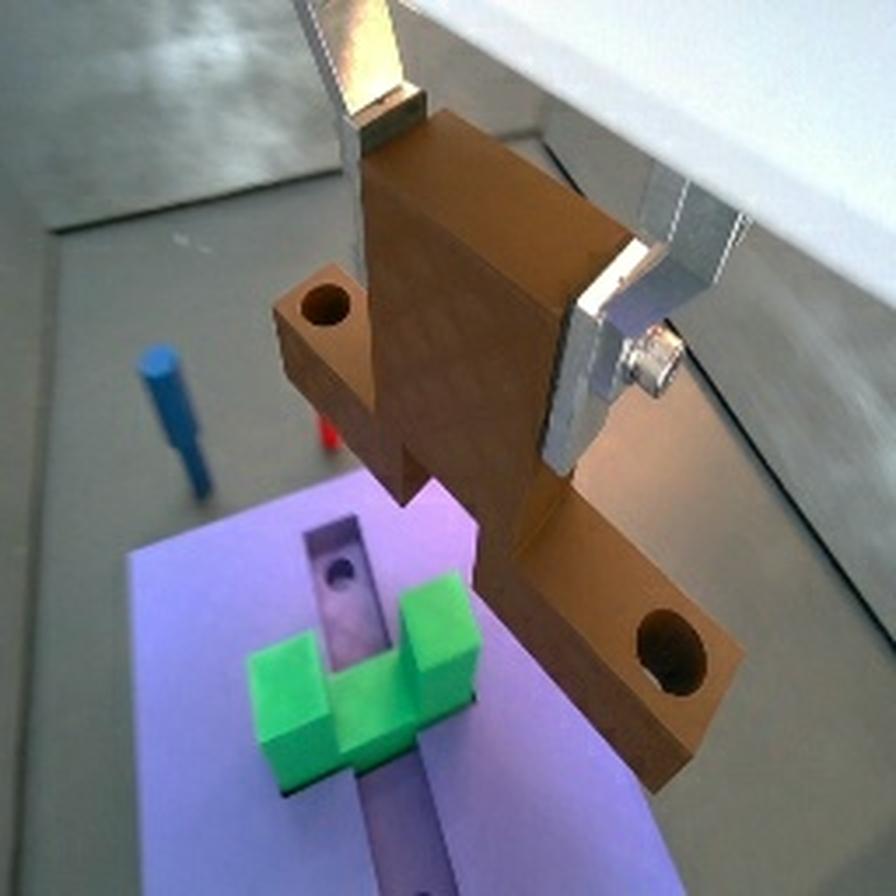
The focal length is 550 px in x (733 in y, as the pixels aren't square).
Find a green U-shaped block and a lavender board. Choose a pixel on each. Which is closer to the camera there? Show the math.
Green U-shaped block: at (313, 722), depth ~ 22.9 cm
Lavender board: at (526, 799), depth ~ 26.7 cm
Compare the depths: 22.9 < 26.7
Answer: green U-shaped block
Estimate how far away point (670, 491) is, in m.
0.424
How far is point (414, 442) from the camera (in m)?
0.185
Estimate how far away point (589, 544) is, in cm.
17.7
